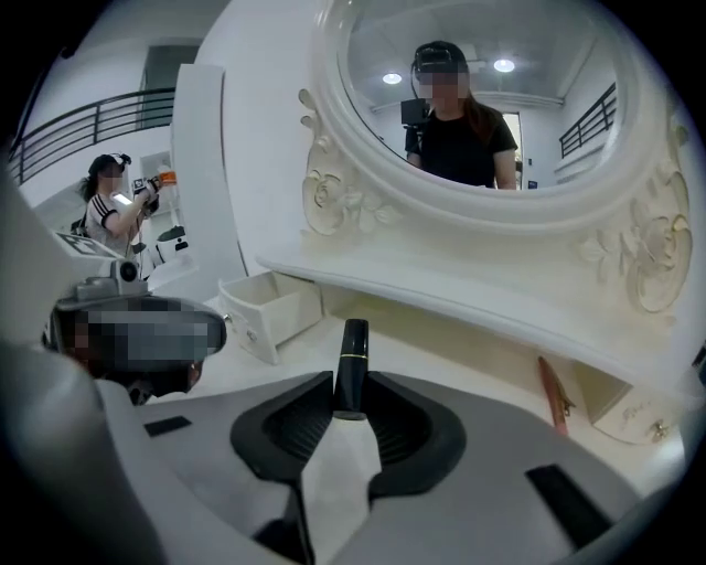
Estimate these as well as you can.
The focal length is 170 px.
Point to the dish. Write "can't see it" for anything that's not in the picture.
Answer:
can't see it
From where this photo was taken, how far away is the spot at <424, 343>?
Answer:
19.7 cm.
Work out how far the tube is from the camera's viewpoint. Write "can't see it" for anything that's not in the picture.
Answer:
9.0 cm.
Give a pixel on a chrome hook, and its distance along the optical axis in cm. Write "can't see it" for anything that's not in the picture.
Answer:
can't see it
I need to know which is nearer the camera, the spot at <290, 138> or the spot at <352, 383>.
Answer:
The spot at <352, 383>.
